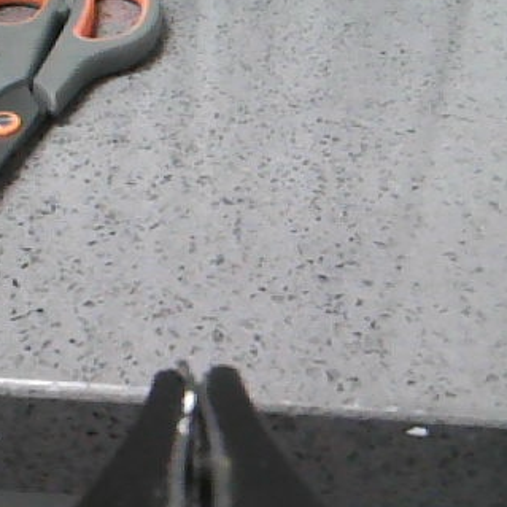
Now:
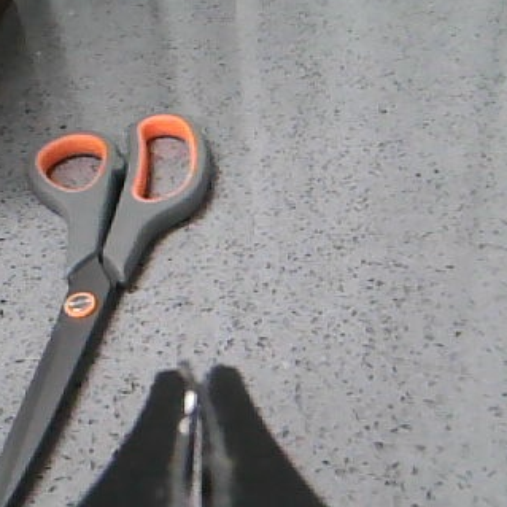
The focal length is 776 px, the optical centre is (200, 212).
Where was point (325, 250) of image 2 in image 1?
[279, 107]
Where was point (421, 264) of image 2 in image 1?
[381, 127]
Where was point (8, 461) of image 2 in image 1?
out of view
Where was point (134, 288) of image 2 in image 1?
[65, 122]
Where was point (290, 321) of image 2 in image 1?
[235, 165]
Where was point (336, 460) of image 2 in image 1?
[273, 287]
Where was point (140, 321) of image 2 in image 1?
[69, 152]
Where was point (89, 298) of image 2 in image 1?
[13, 117]
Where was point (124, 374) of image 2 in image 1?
[44, 196]
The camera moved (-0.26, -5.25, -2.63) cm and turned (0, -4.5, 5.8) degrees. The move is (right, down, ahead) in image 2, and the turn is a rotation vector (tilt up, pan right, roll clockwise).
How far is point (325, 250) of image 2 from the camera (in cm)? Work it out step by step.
Same point in image 1: (279, 107)
Lens distortion: small
With the camera's turn undone = (279, 107) rotated by (0, 4.5, -5.8) degrees = (330, 95)
Disparity in y = 95 - 250 = -155 px
Pixels from centre = 95 - 212 = -117 px
Depth = (focal length · move down - pixels from centre · move ahead) / disparity = (776 · (-5.25) - (-117) · (-2.63)) / (-155) = (-4074 - 307.71) / (-155) = -4381.71 / (-155) = 28.3 cm
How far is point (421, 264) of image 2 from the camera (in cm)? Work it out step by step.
Same point in image 1: (381, 127)
Lens distortion: small
With the camera's turn undone = (381, 127) rotated by (0, 4.5, -5.8) degrees = (437, 104)
Disparity in y = 104 - 264 = -160 px
Pixels from centre = 104 - 212 = -108 px
Depth = (focal length · move down - pixels from centre · move ahead) / disparity = (776 · (-5.25) - (-108) · (-2.63)) / (-160) = (-4074 - 284.04) / (-160) = -4358.04 / (-160) = 27.2 cm
